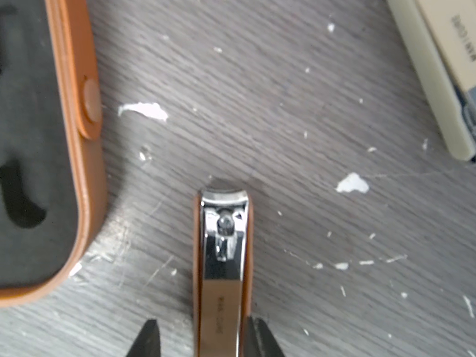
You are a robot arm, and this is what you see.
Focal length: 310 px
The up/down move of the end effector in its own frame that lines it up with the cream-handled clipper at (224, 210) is 3 cm up.
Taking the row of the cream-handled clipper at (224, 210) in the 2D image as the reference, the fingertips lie below it.
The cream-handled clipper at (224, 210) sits 3 cm from the gripper's fingertips.
